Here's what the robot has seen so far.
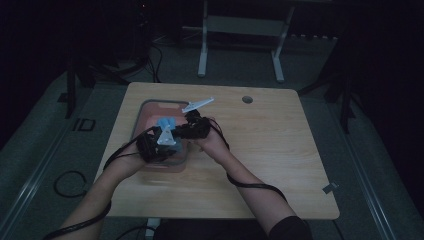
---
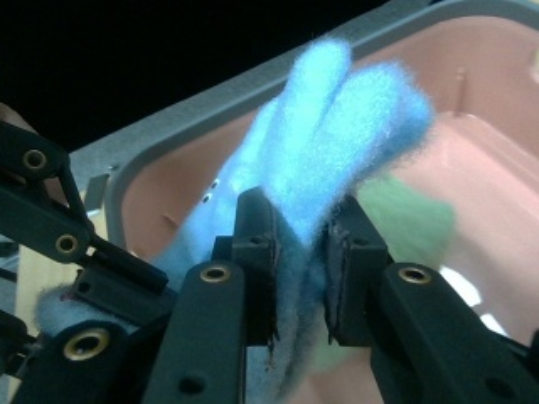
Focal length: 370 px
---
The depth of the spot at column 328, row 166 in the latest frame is 0.084 metres.
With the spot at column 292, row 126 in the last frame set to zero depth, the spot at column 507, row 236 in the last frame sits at 0.129 metres.
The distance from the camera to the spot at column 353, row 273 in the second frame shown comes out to 0.076 metres.
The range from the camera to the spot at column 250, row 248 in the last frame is 0.073 metres.
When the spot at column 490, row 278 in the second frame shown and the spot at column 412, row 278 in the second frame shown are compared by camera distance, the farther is the spot at column 490, row 278 in the second frame shown.
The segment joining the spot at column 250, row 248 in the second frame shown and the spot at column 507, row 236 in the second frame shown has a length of 0.210 metres.
